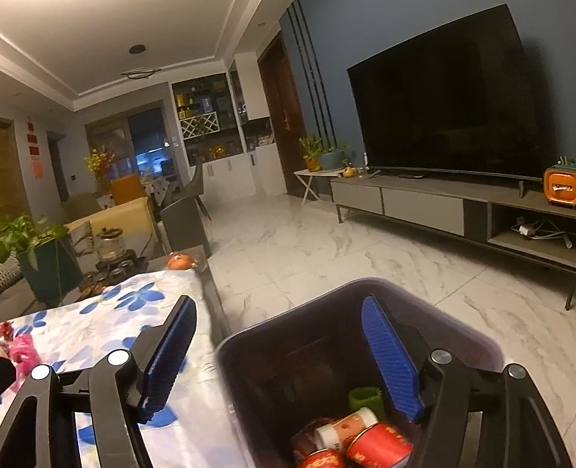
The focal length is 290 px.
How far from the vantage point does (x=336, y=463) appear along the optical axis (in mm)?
267

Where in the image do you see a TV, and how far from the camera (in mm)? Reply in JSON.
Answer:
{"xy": [446, 98], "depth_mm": 1256}

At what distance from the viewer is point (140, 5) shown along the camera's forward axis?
1.918m

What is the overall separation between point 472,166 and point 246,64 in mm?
3938

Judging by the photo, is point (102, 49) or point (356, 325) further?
point (102, 49)

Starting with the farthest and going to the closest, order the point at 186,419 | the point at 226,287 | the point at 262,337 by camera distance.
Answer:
1. the point at 226,287
2. the point at 262,337
3. the point at 186,419

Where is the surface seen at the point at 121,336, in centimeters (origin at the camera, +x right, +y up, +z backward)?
(-21.9, -13.7, -31.4)

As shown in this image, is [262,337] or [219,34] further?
[219,34]

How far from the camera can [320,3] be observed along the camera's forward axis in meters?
2.040

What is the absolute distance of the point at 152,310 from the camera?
0.387 metres

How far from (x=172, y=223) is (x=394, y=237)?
158.7cm

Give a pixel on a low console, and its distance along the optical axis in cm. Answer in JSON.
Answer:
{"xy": [465, 209], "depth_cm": 114.7}

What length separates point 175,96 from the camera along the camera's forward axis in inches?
170.53

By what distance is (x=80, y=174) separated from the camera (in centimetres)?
407.2

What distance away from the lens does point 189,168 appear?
463.6 cm

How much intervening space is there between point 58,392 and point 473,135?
1.634 metres

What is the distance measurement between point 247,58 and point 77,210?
3392mm

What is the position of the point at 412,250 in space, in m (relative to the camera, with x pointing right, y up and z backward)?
(0.740, -0.099, -1.586)

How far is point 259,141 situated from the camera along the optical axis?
4.594 meters

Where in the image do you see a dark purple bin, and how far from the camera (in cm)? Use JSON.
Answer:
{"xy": [456, 339], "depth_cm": 23.1}
